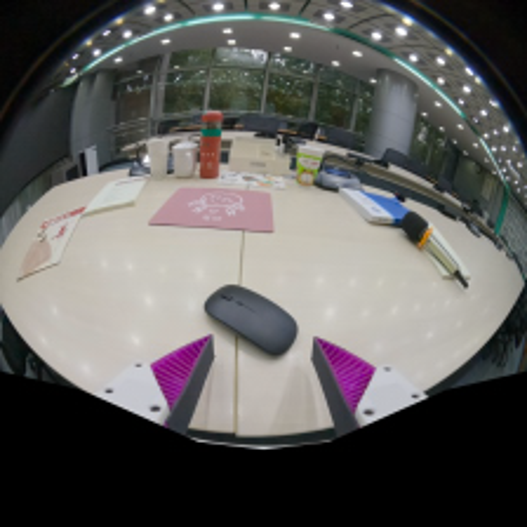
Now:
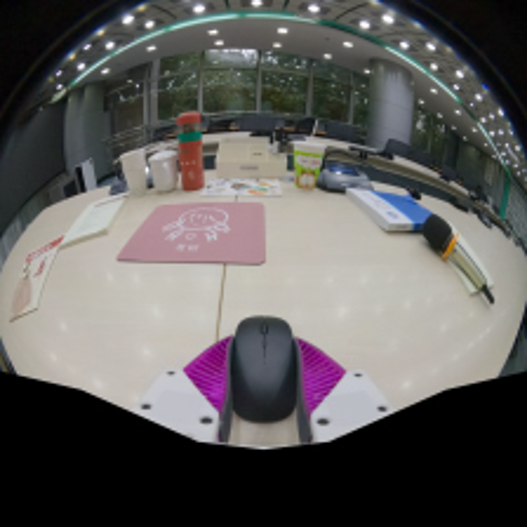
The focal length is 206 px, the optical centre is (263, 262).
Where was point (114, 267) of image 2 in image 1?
[145, 230]
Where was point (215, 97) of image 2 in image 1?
[220, 94]
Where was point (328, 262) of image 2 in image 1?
[321, 236]
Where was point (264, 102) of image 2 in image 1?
[268, 103]
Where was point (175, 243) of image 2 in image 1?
[201, 214]
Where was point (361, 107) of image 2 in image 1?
[363, 114]
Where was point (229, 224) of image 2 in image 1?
[244, 205]
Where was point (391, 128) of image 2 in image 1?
[391, 138]
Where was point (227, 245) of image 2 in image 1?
[244, 219]
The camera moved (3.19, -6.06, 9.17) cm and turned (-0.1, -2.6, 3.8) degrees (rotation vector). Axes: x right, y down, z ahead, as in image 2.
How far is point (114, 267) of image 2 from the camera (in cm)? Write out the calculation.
In image 1: (145, 230)
Lens distortion: too large to triangulate
Estimated depth ≈ 28.0 cm
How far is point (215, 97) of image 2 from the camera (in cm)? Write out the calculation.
In image 1: (220, 94)
Lens distortion: too large to triangulate
Estimated depth ≈ 347.8 cm
